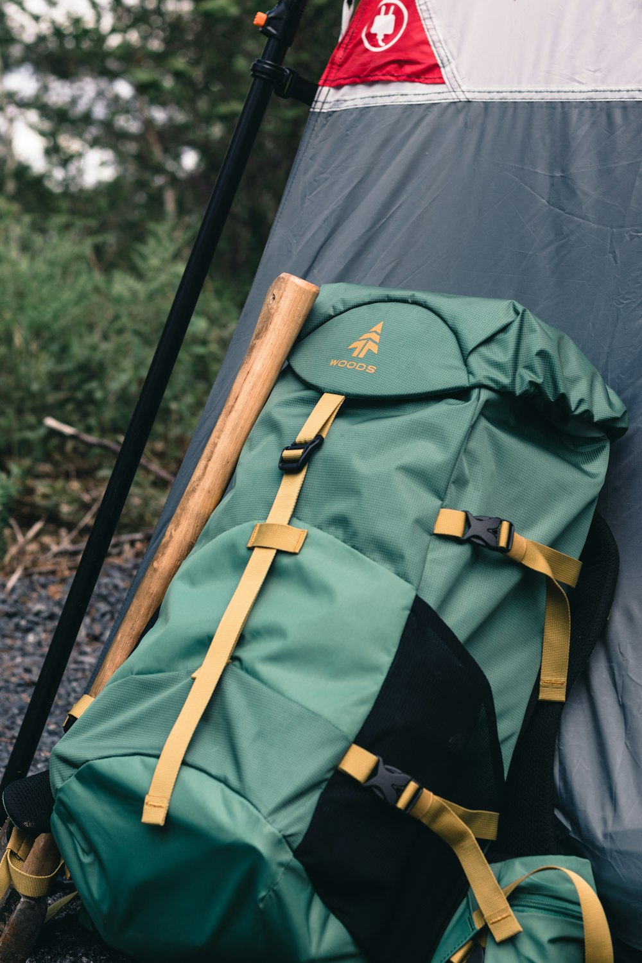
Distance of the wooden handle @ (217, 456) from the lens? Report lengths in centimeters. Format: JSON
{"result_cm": 109.2}
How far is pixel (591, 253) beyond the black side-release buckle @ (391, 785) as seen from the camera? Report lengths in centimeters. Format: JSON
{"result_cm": 24.6}
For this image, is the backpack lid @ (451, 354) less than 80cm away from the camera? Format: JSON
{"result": false}
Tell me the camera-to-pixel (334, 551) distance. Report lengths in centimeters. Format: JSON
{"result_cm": 93.5}
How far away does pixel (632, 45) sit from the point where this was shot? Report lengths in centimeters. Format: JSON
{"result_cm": 110.2}
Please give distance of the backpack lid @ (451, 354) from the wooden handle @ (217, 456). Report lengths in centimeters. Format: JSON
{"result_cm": 25.2}
